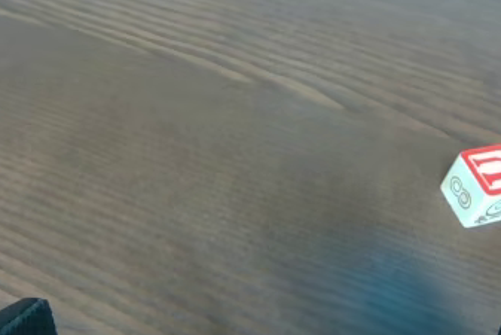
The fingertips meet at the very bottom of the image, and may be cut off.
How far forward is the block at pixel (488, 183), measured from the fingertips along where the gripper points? 14.7 centimeters
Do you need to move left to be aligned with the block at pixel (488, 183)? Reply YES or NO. NO
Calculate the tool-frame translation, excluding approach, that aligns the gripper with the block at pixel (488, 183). 11.2 centimeters to the right and 5.0 centimeters down
